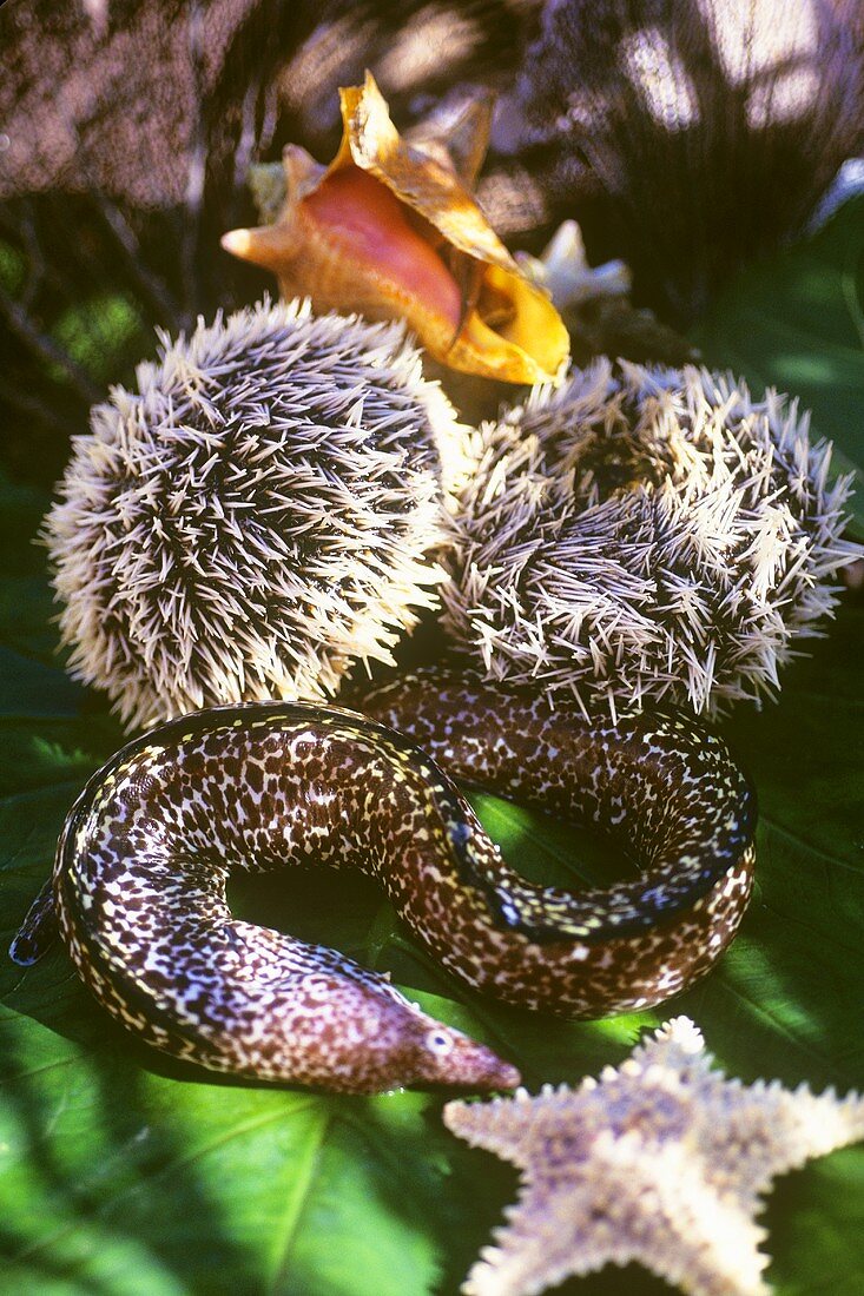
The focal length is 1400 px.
Q: What's the distance from my viewpoint to the conch shell?
A: About 16.1 in.
Q: the depth at the eel body coil?
A: Roughly 13.5 in.
Q: Give me the depth of the sea urchin at (252, 513).
A: Its depth is about 14.1 in.
Q: What's the depth to the surface at (667, 913)?
A: It's 12.9 in away.
Q: quick q: the surface at (498, 311) farther from cam than the surface at (317, 614)? Reply YES or NO.
A: YES
Q: Guess how far the surface at (624, 633) is from the lens.
A: The depth is 14.3 in.
